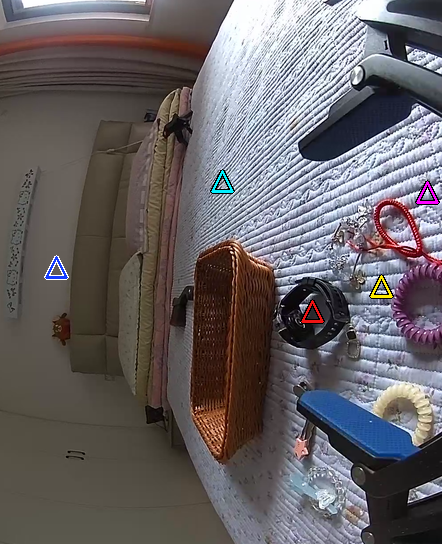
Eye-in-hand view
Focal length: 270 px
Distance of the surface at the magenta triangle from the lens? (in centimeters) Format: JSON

{"answer_cm": 13.9}

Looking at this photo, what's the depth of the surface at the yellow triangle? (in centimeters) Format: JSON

{"answer_cm": 17.8}

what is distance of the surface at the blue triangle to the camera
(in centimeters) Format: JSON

{"answer_cm": 174.6}

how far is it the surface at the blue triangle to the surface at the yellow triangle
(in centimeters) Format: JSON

{"answer_cm": 205.6}

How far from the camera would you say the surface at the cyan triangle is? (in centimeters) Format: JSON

{"answer_cm": 59.9}

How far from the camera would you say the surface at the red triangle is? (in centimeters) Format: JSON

{"answer_cm": 26.0}

